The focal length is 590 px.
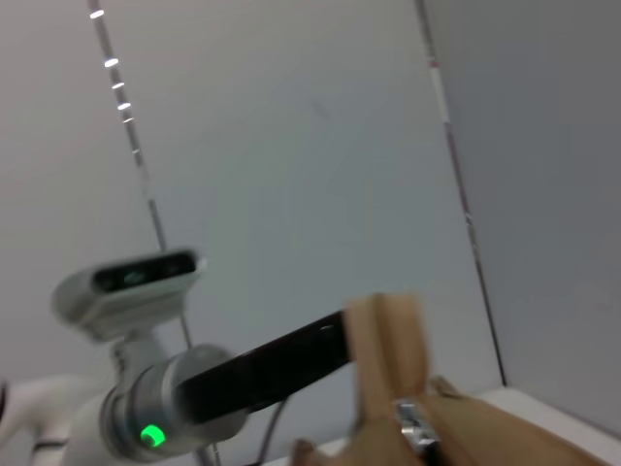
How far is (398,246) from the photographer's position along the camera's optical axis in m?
0.815

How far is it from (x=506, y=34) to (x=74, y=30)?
511 millimetres

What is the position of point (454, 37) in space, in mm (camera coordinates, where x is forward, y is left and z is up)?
(792, -184, 263)

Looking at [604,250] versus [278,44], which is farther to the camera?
[278,44]

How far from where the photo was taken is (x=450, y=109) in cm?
83.1

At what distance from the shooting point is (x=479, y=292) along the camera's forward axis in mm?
849

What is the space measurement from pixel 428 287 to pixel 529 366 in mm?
170

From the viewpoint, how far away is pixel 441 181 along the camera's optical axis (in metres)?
0.826

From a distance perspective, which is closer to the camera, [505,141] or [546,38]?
[546,38]

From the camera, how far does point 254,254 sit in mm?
768

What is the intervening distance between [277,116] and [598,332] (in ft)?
1.532

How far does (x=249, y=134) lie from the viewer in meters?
0.757

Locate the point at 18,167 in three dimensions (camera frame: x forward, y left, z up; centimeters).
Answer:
(69.4, 34.9, 7.8)

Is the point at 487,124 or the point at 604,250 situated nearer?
the point at 604,250

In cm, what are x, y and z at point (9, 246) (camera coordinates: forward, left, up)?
(69.6, 36.1, -1.4)

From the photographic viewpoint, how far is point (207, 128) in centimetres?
74.4

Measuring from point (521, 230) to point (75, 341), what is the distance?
1.888 ft

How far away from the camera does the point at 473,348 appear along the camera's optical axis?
0.851 m

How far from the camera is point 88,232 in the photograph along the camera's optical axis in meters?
0.717

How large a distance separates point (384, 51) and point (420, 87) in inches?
2.74

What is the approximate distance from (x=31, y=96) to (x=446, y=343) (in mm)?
625
